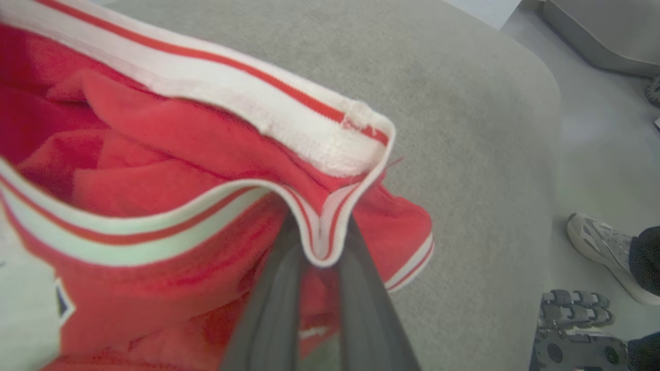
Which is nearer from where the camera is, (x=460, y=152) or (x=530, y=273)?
(x=530, y=273)

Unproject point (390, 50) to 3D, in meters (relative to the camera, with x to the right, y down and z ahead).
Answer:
(0.058, -0.118, 0.234)

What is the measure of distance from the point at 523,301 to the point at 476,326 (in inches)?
1.60

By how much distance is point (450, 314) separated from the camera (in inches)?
5.27

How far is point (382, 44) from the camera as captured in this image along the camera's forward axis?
9.25 inches

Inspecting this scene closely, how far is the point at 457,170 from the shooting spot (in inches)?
7.25

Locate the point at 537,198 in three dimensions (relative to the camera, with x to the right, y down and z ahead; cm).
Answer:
(16.4, 1.8, 19.3)

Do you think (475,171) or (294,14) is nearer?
(475,171)

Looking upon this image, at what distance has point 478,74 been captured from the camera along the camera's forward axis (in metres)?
0.251

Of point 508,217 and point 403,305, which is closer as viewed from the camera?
point 403,305

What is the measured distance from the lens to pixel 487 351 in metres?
0.130

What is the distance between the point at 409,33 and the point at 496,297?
0.814 ft

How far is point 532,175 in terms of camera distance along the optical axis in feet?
0.668

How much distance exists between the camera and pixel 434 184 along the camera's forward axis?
17.1cm

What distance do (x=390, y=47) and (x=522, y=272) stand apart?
0.693ft

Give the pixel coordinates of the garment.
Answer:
(154, 169)

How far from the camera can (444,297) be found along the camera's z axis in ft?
0.451

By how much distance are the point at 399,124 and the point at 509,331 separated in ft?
0.473
